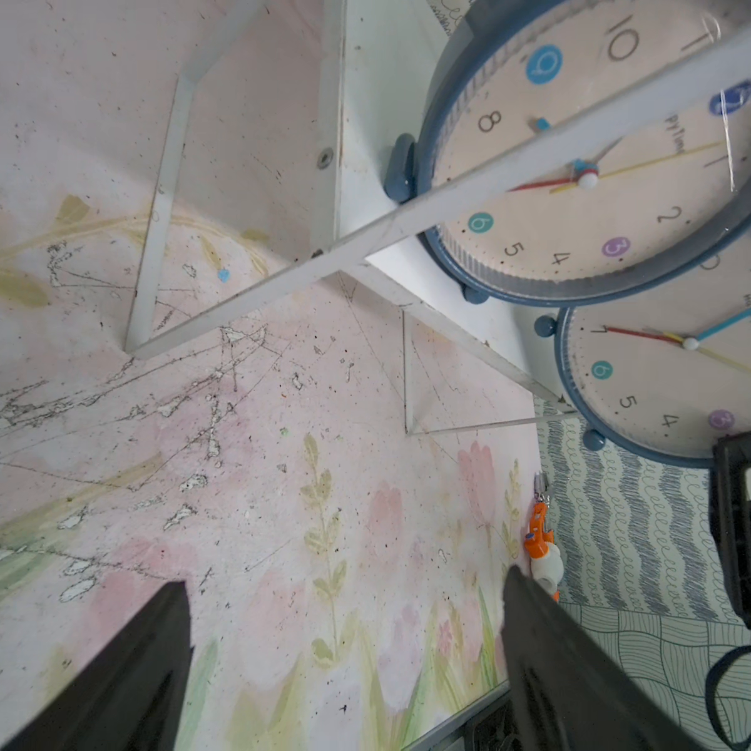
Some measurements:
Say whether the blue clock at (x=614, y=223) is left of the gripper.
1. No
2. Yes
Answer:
1. No
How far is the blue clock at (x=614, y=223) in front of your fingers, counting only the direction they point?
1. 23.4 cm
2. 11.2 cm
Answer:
2. 11.2 cm
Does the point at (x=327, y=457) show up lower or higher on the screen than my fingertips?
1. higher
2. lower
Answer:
1. higher
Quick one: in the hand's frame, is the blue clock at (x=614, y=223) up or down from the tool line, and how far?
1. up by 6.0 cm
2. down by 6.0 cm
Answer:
1. up by 6.0 cm
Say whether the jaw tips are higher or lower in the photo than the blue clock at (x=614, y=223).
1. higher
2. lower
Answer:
2. lower
